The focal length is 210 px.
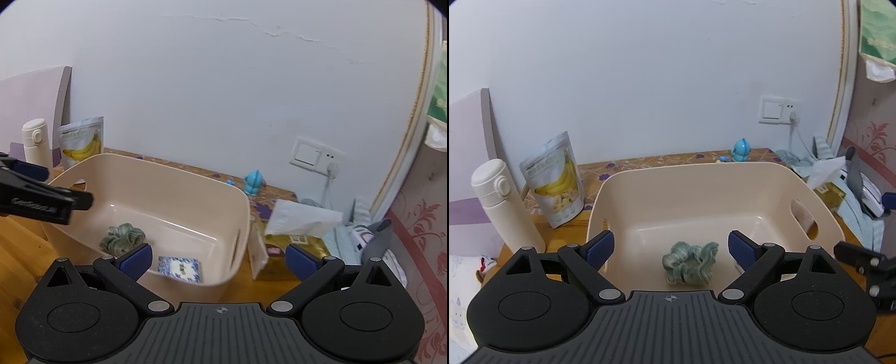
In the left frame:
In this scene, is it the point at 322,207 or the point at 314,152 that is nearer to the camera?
the point at 314,152

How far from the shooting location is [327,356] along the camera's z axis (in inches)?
1.38

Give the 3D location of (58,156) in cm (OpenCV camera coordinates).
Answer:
(-58.8, -14.4, 56.9)

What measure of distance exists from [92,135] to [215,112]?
1.096 ft

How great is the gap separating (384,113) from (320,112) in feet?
0.781

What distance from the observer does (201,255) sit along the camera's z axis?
35.5 centimetres

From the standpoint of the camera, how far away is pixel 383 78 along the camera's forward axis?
0.415 metres

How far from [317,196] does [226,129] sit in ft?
1.234

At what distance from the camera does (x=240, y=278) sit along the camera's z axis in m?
0.333

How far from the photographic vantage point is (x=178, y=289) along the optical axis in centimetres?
18.8

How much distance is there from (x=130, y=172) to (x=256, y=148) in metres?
0.372

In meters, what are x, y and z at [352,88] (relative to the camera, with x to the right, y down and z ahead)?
(0.380, -0.315, 0.458)

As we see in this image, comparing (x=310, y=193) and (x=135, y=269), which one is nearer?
(x=135, y=269)

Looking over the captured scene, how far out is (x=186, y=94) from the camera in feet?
1.738

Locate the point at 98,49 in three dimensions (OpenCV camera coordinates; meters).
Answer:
(-0.391, -0.466, 0.450)

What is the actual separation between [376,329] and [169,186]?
1.180ft

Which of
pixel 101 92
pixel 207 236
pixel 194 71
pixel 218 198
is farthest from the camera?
pixel 101 92

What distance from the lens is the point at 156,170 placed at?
1.164ft

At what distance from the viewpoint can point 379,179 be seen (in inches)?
23.43

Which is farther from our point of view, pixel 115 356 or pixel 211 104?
pixel 211 104

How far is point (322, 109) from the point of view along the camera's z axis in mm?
509

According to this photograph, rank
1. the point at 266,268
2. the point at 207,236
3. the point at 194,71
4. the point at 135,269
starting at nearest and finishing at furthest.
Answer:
the point at 135,269, the point at 266,268, the point at 207,236, the point at 194,71

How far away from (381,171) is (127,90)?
0.887 metres
